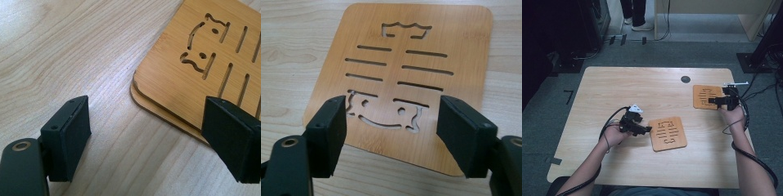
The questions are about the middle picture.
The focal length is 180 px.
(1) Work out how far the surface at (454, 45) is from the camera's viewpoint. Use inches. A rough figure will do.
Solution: 6 inches.
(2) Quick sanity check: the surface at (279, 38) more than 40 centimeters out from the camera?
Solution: No.
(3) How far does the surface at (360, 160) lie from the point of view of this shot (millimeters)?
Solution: 137 millimeters.
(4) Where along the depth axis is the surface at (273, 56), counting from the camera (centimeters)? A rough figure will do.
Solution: 19 centimeters.
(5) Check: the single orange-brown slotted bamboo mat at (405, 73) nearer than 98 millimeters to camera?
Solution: No.
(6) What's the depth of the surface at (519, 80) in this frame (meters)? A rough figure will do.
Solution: 0.14 meters.
